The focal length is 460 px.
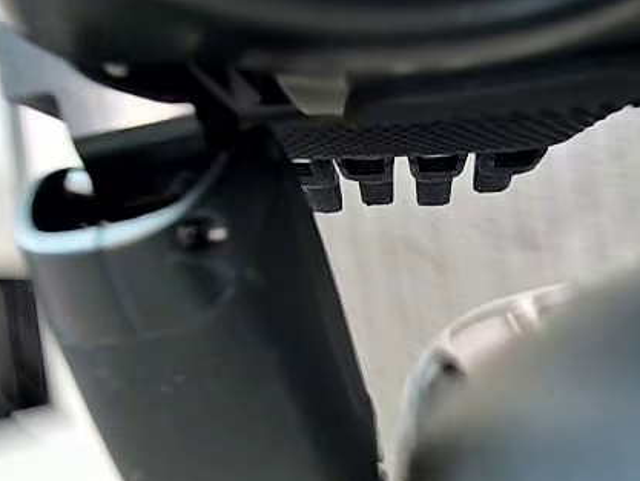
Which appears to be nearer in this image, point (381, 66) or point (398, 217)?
point (381, 66)

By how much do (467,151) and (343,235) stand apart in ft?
2.20

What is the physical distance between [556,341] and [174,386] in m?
0.09

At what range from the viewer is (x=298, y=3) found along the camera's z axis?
0.153ft

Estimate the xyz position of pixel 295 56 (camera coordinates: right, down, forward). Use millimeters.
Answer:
(-2, -19, 52)

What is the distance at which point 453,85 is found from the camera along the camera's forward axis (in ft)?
0.18

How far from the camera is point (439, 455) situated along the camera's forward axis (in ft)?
0.28

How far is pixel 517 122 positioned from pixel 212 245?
0.150 ft

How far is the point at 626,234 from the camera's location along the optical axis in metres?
0.55

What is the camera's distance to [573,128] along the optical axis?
2.71 inches

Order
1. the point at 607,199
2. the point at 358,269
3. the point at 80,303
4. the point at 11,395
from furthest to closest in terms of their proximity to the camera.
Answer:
the point at 358,269 > the point at 607,199 > the point at 11,395 > the point at 80,303

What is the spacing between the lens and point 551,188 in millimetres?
603

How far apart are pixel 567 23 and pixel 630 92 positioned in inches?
0.80

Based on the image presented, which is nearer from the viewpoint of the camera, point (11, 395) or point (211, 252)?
point (211, 252)

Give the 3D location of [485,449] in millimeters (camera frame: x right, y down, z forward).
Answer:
(32, 41, 83)

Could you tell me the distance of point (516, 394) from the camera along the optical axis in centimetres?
9.3

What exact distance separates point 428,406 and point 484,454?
0.075 feet

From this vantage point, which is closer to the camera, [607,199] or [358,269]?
[607,199]

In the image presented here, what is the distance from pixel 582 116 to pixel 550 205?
0.60 metres

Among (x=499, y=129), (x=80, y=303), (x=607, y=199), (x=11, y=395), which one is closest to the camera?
(x=80, y=303)

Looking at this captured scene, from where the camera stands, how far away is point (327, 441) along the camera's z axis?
0.06 m

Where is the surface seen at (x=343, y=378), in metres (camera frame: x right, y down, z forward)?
(0.003, 0.018, 0.060)

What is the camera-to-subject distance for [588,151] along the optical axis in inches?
23.15
